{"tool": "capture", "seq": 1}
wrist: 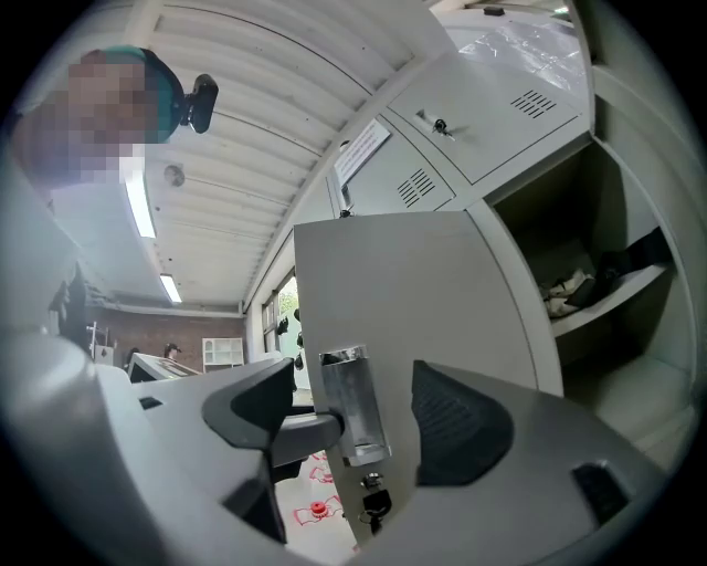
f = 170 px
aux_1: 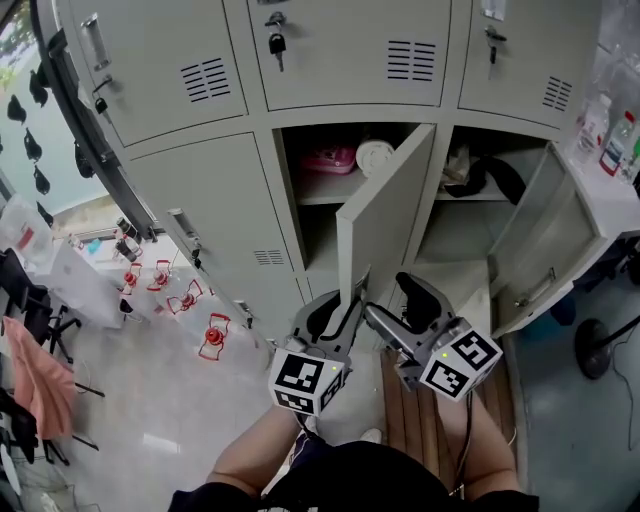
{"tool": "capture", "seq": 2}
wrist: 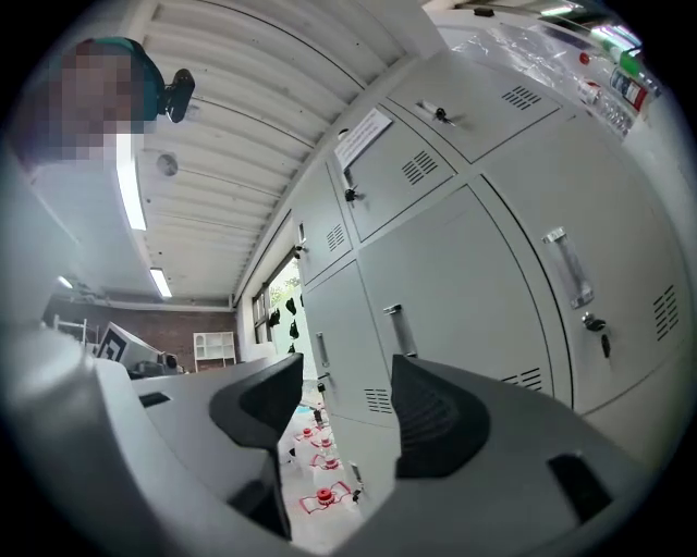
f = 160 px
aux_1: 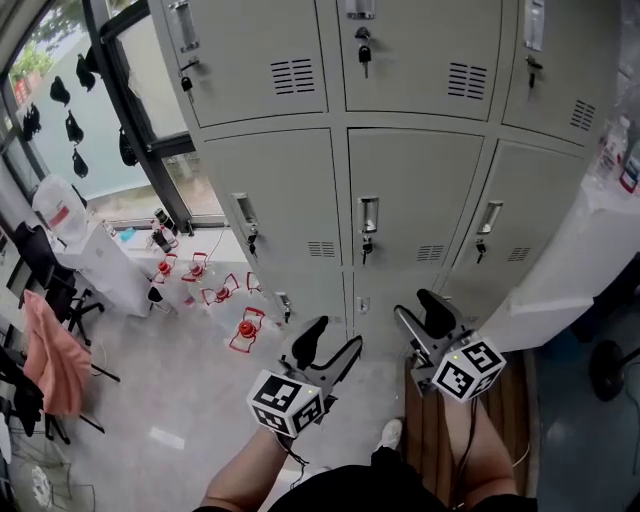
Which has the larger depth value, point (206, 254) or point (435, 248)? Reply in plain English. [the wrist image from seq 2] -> Farther: point (206, 254)
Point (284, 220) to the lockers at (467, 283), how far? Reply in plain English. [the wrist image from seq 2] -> Best guess: 2.09 m.
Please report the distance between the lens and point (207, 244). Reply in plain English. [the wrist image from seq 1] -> Maybe 1.98 m.
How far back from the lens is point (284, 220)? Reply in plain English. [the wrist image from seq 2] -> 1.93 m from the camera.
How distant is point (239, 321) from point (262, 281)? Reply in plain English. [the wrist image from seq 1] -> Approximately 2.12 m.
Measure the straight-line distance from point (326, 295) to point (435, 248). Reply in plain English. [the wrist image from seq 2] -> Roughly 0.33 m in a straight line.
